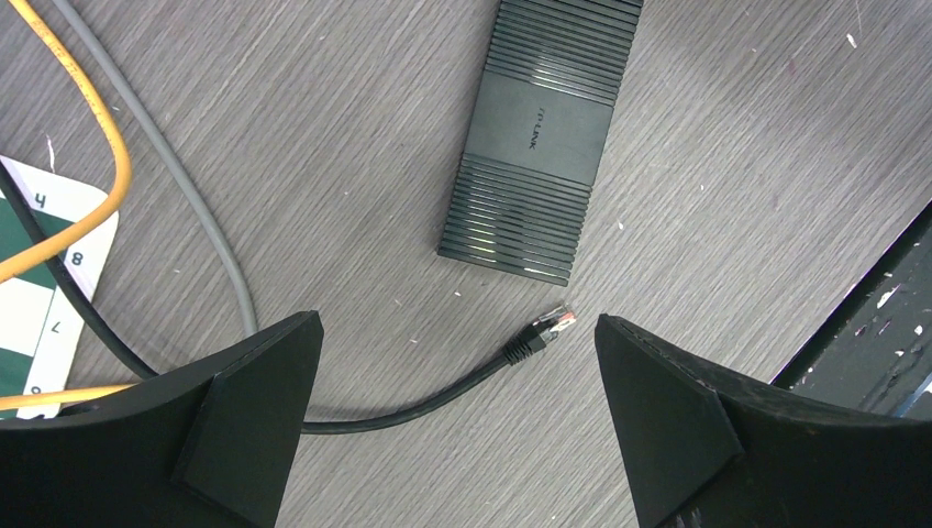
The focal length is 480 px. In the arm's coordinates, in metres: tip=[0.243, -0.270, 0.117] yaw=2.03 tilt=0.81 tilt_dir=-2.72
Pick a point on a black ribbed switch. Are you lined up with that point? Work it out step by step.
Black ribbed switch: pixel (561, 39)
Spot straight below the gripper: (449, 287)
Offset right in the image ≈ 0.050 m
Offset up in the image ≈ 0.119 m
Image right, in the arm's axes = (cos(yaw), sin(yaw)) = (cos(2.03), sin(2.03)) = (-0.443, 0.896)
Image up, in the arm's axes = (-sin(yaw), cos(yaw)) = (-0.896, -0.443)
Move = offset right * image right + offset up * image up = 0.050 * (-0.443, 0.896) + 0.119 * (-0.896, -0.443) = (-0.129, -0.008) m
Goal = tip + move = (0.243, -0.270) + (-0.129, -0.008) = (0.114, -0.278) m
Distance to move = sqrt((-0.129)^2 + (-0.008)^2) = 0.129 m
Lined up (within 0.02 m)? 0.129 >= 0.02, so no
